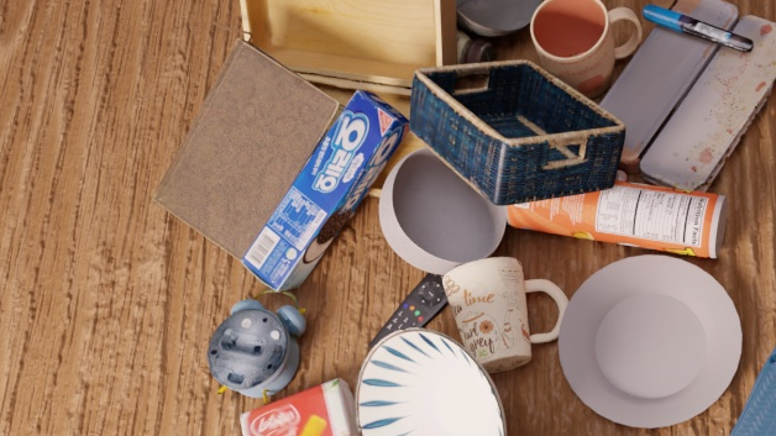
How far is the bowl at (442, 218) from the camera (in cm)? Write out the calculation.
Opposite edges: (389, 173), (491, 255)
Real size parallel to the image plane ≈ 13.6 cm
Apparent size = √((491 - 389)² + (255 - 173)²) = 131 px
Focal length ≈ 1130 px
Depth = focal length · real size / apparent size = 1130 · 13.6 / 131 = 117.3 cm
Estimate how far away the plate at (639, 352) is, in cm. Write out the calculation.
Opposite edges: (558, 342), (742, 342)
Real size parallel to the image plane ≈ 17.7 cm
Apparent size = 742 - 558 = 184 px
Depth = focal length · real size / apparent size = 1130 · 17.7 / 184 = 108.7 cm
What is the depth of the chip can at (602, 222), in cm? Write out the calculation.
Opposite edges: (506, 206), (720, 237)
Real size parallel to the image plane ≈ 21.6 cm
Apparent size = √((720 - 506)² + (237 - 206)²) = 216 px
Depth = focal length · real size / apparent size = 1130 · 21.6 / 216 = 113.0 cm
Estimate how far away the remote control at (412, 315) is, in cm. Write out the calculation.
Opposite edges: (440, 275), (372, 347)
Real size parallel to the image plane ≈ 10.2 cm
Apparent size = √((440 - 372)² + (347 - 275)²) = 99 px
Depth = focal length · real size / apparent size = 1130 · 10.2 / 99 = 116.4 cm
